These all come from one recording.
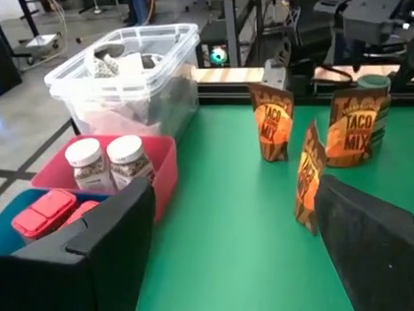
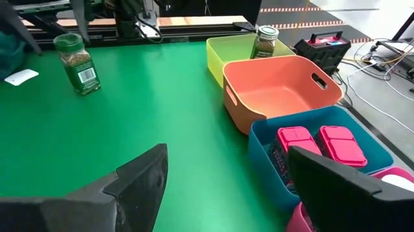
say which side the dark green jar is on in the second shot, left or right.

left

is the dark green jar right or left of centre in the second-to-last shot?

right

